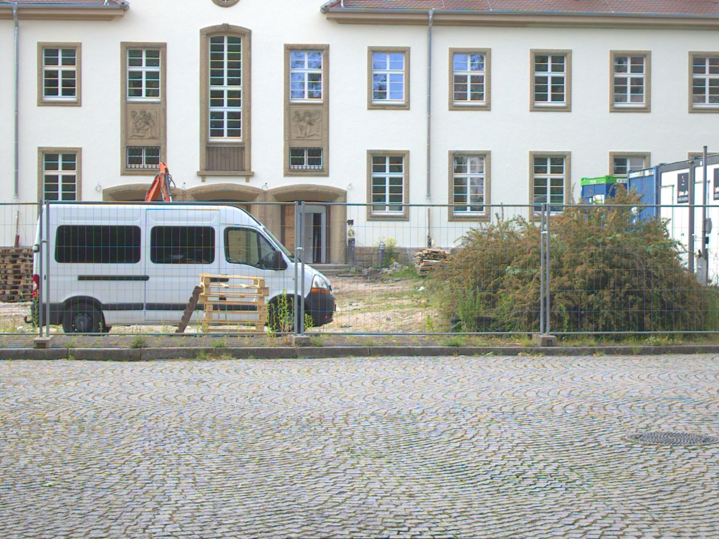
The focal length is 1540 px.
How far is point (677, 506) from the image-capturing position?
8.77 metres

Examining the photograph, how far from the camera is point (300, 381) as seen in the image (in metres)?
16.0

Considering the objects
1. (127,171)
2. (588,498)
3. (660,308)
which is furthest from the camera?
(127,171)

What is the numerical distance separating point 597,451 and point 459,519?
2831mm

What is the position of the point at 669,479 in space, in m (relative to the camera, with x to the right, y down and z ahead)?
(1.99, 1.34, 9.87)

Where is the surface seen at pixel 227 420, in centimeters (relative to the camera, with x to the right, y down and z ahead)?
(-109, 124, 1272)

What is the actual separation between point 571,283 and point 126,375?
8.62 metres

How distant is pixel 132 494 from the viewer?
355 inches

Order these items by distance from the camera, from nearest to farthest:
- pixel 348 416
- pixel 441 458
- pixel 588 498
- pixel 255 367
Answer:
pixel 588 498 < pixel 441 458 < pixel 348 416 < pixel 255 367

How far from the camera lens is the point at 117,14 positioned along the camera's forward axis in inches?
2156

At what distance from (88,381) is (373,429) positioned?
4350 millimetres

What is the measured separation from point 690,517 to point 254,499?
247 cm

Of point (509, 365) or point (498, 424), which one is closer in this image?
point (498, 424)

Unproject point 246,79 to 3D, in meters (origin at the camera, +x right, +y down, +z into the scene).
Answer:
(-4.07, -6.79, 55.46)

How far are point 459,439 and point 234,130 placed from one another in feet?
147

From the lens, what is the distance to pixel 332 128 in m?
55.5

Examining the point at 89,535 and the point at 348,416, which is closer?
the point at 89,535

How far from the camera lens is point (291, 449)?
11.1 metres

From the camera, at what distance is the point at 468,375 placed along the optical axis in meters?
16.4

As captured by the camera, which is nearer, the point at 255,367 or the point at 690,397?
the point at 690,397

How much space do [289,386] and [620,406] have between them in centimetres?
359

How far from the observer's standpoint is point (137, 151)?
2165 inches

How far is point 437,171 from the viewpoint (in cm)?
5578
